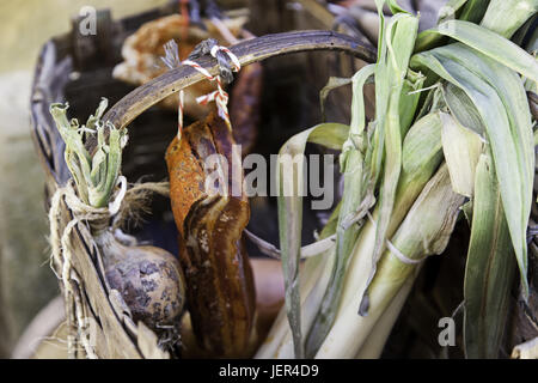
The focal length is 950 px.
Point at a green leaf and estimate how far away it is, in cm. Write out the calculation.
Position in the image: (390, 116)
Edges: (364, 312), (399, 13)
Size in pixels = sqrt((399 - 364)^2 + (312 - 13)^2) = 301 px
Real size ≈ 22.0 cm
Depth = focal length * real size / size in pixels = 950 * 22.0 / 301 = 69.4 cm
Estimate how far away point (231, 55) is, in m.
0.694
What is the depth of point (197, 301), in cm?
78.1
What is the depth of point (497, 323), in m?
0.746
